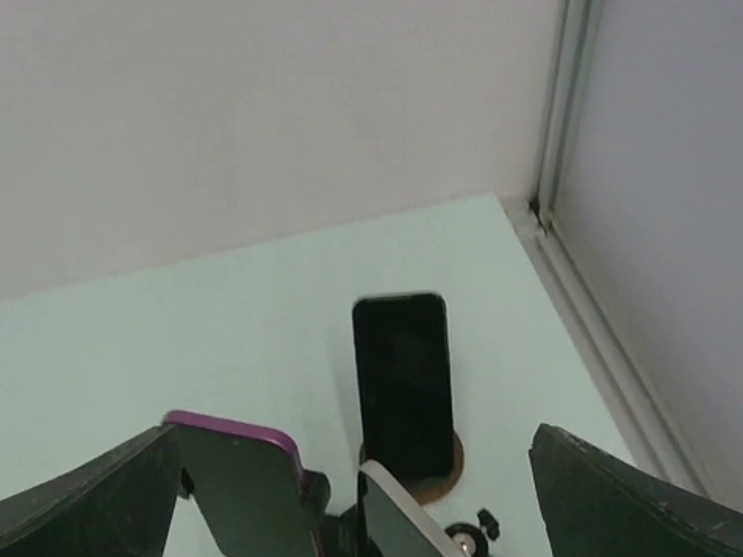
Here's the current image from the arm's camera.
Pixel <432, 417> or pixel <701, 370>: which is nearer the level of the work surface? Pixel <701, 370>.
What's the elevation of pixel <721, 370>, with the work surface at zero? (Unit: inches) 2.8 inches.
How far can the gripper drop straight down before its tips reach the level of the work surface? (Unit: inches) 14.4 inches.
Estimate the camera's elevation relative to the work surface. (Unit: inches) 19.6 inches.
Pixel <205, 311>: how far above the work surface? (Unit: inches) 0.0 inches.
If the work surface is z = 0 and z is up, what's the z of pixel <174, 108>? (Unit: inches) 6.9 inches.
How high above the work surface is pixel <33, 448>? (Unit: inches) 0.0 inches.
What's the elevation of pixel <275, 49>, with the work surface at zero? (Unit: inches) 8.3 inches.
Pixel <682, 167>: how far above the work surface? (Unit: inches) 6.6 inches.
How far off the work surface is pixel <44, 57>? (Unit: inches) 9.6 inches.
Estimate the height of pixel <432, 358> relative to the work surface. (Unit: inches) 4.8 inches.
